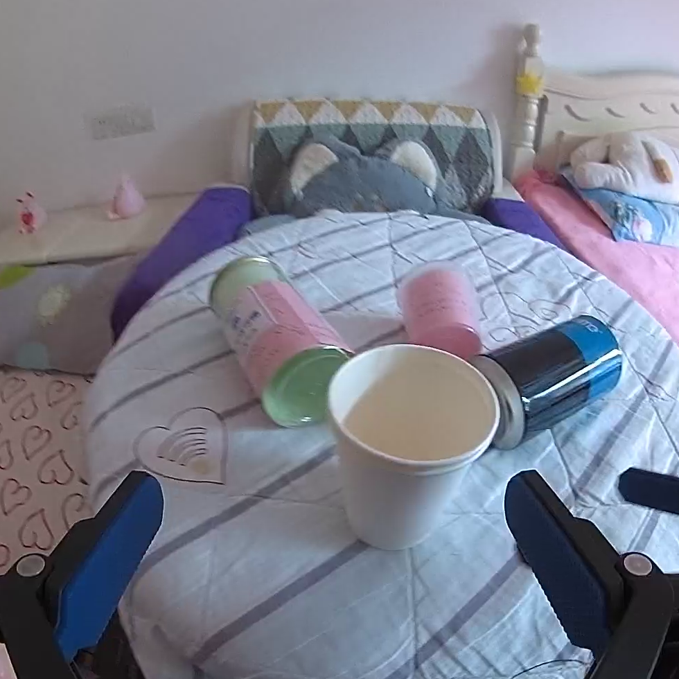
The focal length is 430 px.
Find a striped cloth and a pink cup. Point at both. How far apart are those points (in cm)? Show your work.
Striped cloth: at (341, 625), depth: about 17.9 cm
Pink cup: at (441, 306), depth: about 30.1 cm
Difference across the image: about 18.3 cm
Depth difference = 30.1 - 17.9 = 12.2 cm
Distance = sqrt(difference across the image^2 + depth difference^2) = sqrt(18.3^2 + 12.2^2) = 22.0 cm
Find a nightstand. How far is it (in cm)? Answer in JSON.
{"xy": [77, 230], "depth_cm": 119.3}
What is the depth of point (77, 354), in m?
0.915
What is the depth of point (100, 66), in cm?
103.2
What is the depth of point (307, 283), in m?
0.420
